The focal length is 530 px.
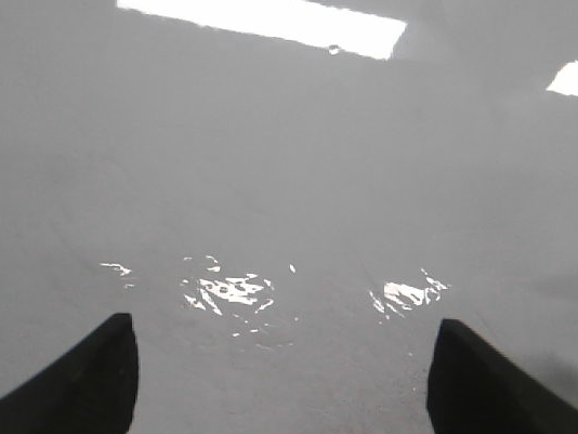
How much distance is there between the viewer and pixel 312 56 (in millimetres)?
281

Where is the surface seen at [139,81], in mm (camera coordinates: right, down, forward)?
(-70, -63, 247)

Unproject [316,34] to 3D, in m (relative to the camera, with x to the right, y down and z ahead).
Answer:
(0.015, -0.097, 0.282)

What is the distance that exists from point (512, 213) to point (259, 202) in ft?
0.539

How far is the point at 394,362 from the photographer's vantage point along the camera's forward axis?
0.973ft

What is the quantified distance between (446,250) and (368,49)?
12.3 centimetres

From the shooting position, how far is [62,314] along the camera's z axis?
0.765 feet

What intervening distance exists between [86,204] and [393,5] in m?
0.199

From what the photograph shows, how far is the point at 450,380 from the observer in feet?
0.344

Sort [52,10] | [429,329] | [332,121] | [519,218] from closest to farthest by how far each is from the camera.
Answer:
[52,10]
[332,121]
[429,329]
[519,218]

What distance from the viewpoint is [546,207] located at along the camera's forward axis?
0.339 metres

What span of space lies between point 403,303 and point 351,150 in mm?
90

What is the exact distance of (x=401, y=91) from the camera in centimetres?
30.2

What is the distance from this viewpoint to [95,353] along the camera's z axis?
0.304 ft

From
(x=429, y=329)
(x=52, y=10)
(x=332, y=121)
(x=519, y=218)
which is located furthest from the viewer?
(x=519, y=218)

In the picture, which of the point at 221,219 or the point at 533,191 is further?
the point at 533,191

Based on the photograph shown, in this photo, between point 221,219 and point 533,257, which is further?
point 533,257

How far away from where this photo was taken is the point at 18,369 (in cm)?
22.7

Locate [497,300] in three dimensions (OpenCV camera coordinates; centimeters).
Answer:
(12.5, 5.0, 32.4)

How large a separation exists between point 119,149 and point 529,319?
25.9cm

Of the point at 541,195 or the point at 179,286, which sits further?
the point at 541,195

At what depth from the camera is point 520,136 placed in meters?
0.333

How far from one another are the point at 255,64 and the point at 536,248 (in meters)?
0.207
